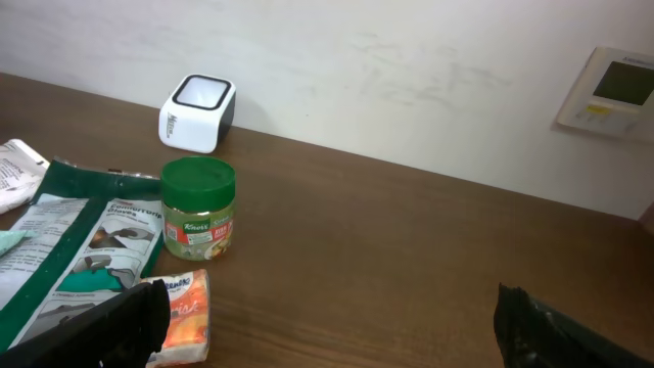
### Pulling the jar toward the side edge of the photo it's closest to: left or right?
left

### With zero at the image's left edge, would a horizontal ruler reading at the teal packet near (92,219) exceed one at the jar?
no

